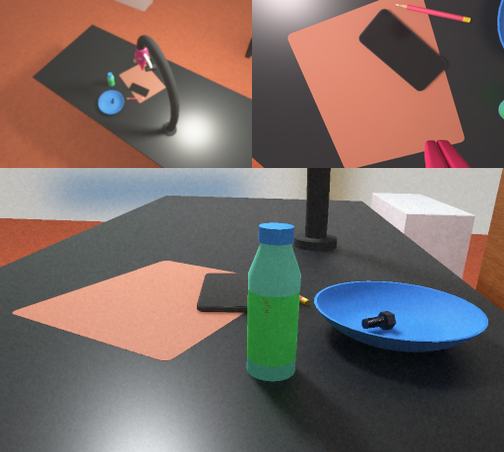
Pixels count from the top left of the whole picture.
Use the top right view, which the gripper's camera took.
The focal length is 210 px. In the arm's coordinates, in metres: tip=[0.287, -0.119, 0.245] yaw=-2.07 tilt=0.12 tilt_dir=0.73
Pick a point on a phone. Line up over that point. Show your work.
Phone: pixel (402, 50)
Where the gripper would land: (403, 45)
Gap right in the image ≈ -0.002 m
Gap up in the image ≈ -0.009 m
Image right, in the arm's axes = (cos(yaw), sin(yaw)) = (cos(-2.07), sin(-2.07)) = (-0.479, -0.878)
Image up, in the arm's axes = (-sin(yaw), cos(yaw)) = (0.878, -0.479)
Move = gap right * image right + gap up * image up = -0.002 * (-0.479, -0.878) + (-0.009) * (0.878, -0.479) = (-0.007, 0.006) m
Target = tip + move = (0.287, -0.119) + (-0.007, 0.006) = (0.280, -0.113) m
Distance to move = sqrt((-0.007)^2 + 0.006^2) = 0.009 m
Lined up before moving (within 0.02 m)? 0.009 < 0.02, so yes
